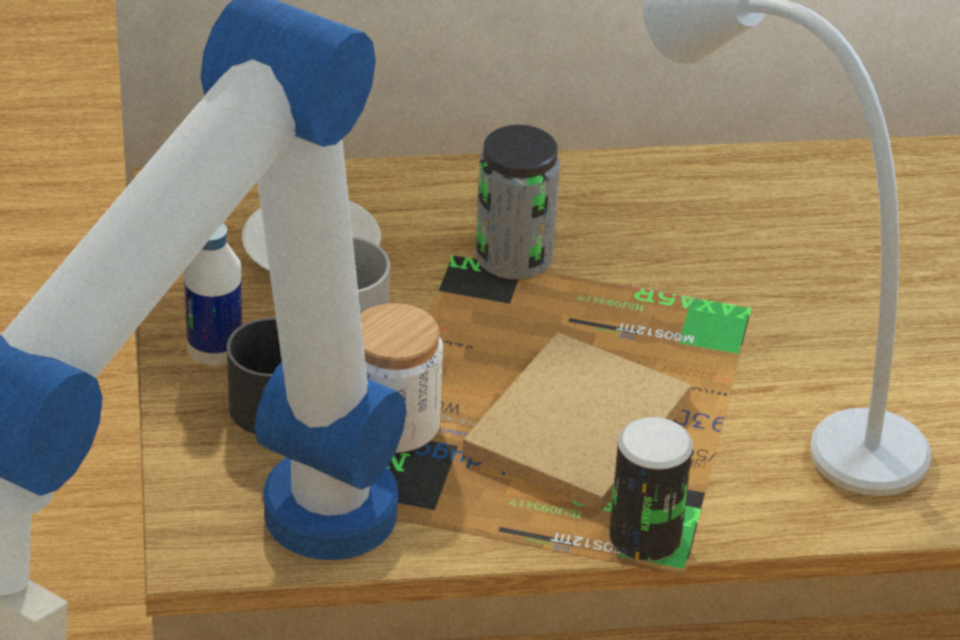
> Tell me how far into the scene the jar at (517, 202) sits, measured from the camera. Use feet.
8.6
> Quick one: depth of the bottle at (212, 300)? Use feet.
8.3
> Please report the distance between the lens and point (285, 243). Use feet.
7.0
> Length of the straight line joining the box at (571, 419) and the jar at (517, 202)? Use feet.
0.8
